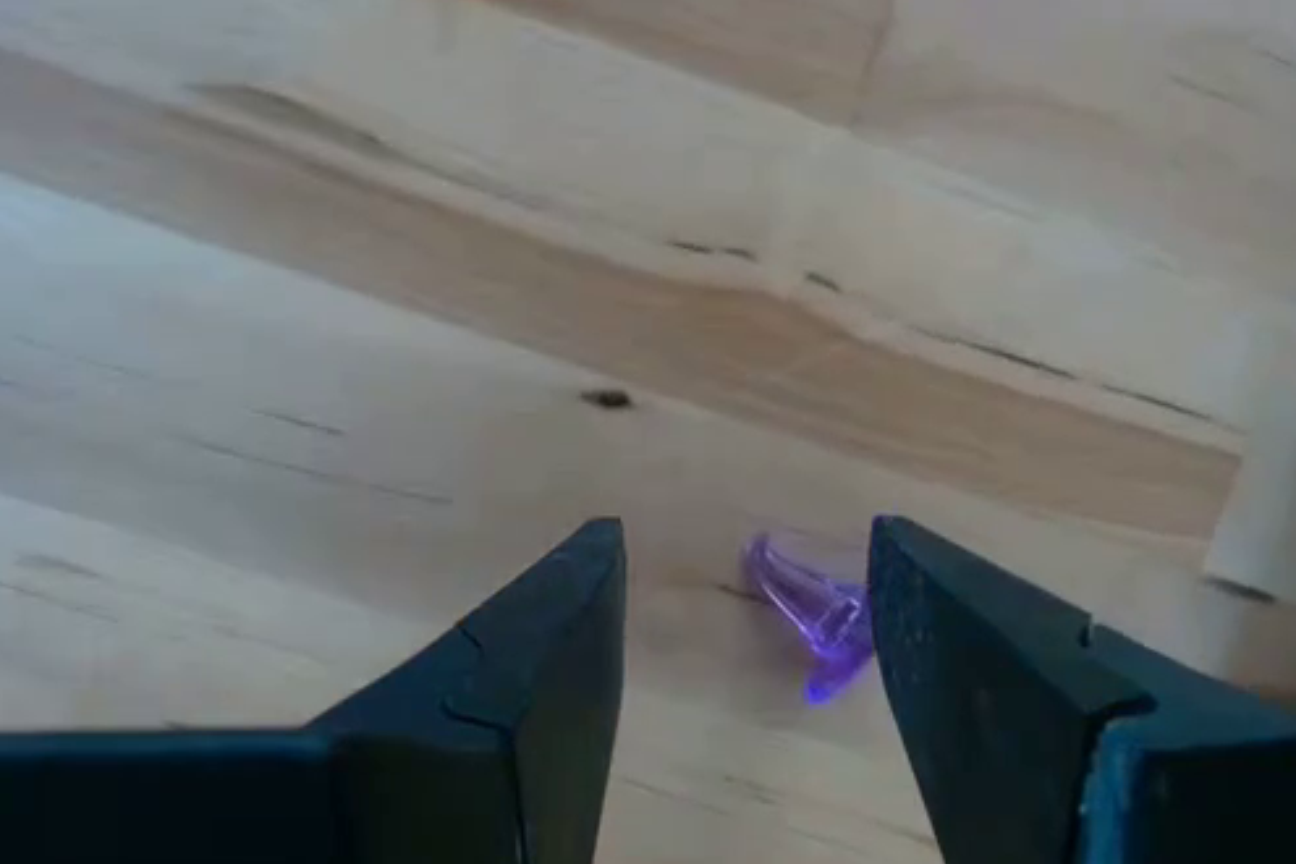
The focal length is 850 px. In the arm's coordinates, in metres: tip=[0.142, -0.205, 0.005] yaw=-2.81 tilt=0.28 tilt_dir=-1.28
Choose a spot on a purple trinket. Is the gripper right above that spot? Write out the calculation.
Purple trinket: at (807, 608)
Spot straight below the gripper: (747, 519)
Error right in the image ≈ 0.009 m
Error up in the image ≈ -0.014 m
Image right, in the arm's axes = (cos(yaw), sin(yaw)) = (cos(-2.81), sin(-2.81)) = (-0.946, -0.326)
Image up, in the arm's axes = (-sin(yaw), cos(yaw)) = (0.326, -0.946)
Move = error right × image right + error up × image up = 0.009 × (-0.946, -0.326) + (-0.014) × (0.326, -0.946) = (-0.013, 0.010) m
Goal = tip + move = (0.142, -0.205) + (-0.013, 0.010) = (0.129, -0.195) m
Length of the move = √((-0.013)² + 0.010²) = 0.016 m
Lined up (within 0.02 m)? 0.016 < 0.02, so yes
